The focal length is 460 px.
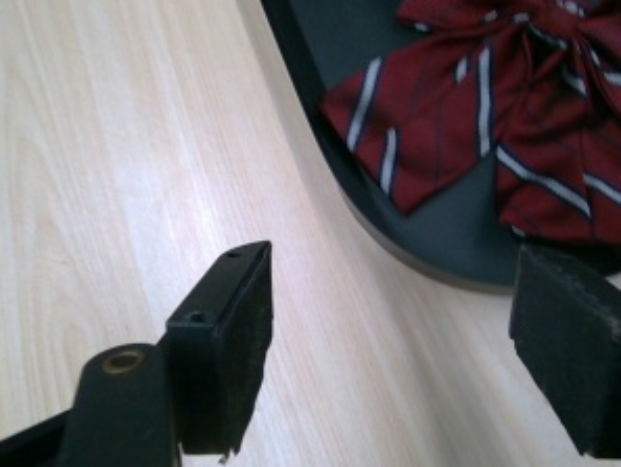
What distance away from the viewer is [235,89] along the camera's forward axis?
0.214 m

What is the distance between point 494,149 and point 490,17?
5.3 cm

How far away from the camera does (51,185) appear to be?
0.718ft

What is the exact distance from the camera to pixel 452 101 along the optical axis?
0.185 m

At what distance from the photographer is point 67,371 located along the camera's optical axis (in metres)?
0.195

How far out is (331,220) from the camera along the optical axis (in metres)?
0.190

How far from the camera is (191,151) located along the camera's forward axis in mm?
210

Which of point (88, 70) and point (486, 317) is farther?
point (88, 70)

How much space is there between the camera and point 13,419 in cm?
19.4

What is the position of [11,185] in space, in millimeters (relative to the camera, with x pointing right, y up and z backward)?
(-138, 22, -223)

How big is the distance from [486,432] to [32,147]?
23.5cm

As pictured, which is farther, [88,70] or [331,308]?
[88,70]

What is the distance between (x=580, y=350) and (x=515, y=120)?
0.126 metres

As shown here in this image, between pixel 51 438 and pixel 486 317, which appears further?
pixel 486 317

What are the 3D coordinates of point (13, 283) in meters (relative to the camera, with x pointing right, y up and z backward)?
(-0.130, -0.022, -0.210)

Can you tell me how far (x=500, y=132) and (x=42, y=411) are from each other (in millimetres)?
217

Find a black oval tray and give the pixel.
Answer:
(429, 246)

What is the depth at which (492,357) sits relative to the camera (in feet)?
0.542
